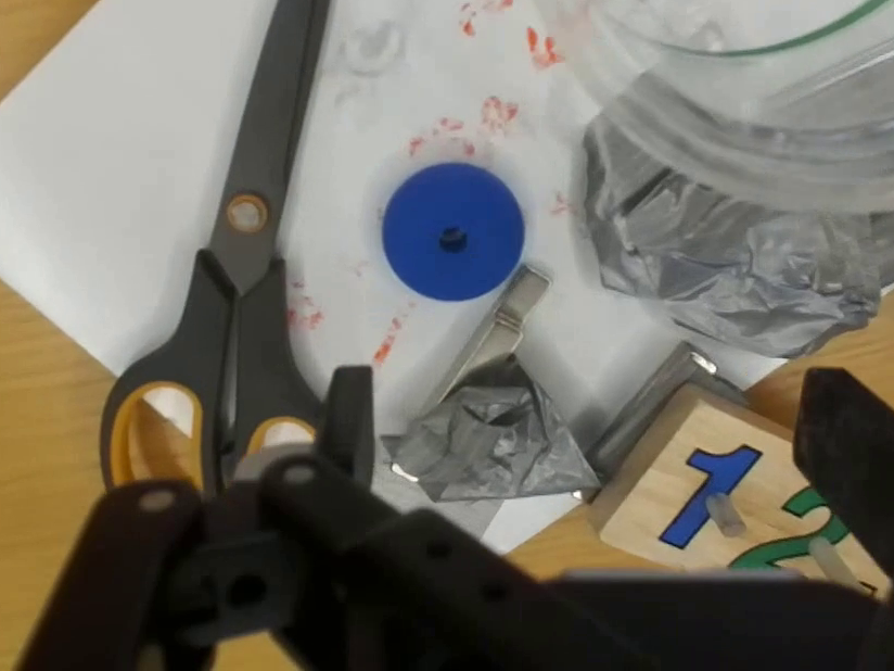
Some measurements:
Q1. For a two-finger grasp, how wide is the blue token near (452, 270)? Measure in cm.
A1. about 3.7cm

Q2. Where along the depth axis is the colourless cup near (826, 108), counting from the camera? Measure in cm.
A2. about 20.2cm

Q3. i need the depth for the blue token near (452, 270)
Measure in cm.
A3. about 21.1cm

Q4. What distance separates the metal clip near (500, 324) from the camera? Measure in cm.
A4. about 22.1cm

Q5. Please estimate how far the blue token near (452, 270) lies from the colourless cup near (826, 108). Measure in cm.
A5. about 10.3cm

